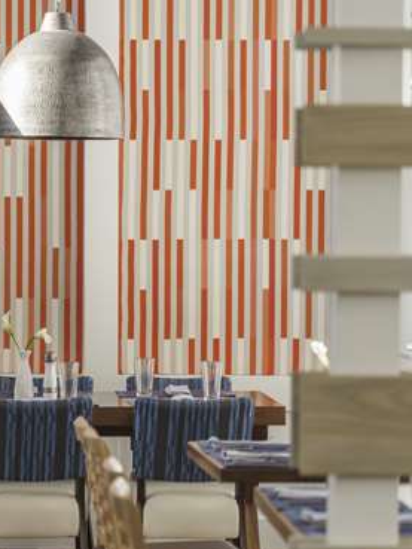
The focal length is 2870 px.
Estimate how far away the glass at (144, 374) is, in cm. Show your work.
Edge pixels: (144, 357), (145, 396)
True size ≈ 16.7 cm
Apparent size = √((145 - 144)² + (396 - 357)²) = 39 px
Distance from the camera = focal length × true size / apparent size = 2870 × 16.7 / 39 = 1228.9 cm
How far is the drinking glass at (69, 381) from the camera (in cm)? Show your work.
Edge pixels: (69, 361), (69, 397)
True size ≈ 15.0 cm
Apparent size = 397 - 361 = 36 px
Distance from the camera = focal length × true size / apparent size = 2870 × 15.0 / 36 = 1195.8 cm
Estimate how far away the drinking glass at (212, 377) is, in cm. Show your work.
Edge pixels: (211, 360), (211, 398)
True size ≈ 15.8 cm
Apparent size = 398 - 360 = 38 px
Distance from the camera = focal length × true size / apparent size = 2870 × 15.8 / 38 = 1193.3 cm
